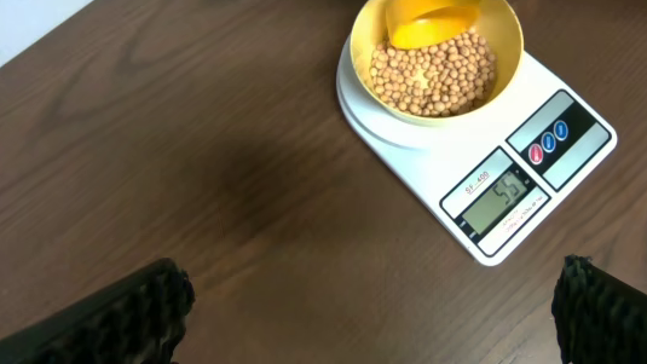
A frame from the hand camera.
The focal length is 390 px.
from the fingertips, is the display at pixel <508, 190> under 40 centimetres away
yes

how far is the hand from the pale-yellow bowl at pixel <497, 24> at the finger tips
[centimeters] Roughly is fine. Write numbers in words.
twenty-five centimetres

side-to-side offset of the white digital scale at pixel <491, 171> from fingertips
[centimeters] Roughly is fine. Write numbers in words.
right by nine centimetres

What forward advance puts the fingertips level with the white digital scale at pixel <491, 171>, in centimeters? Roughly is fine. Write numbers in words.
nineteen centimetres

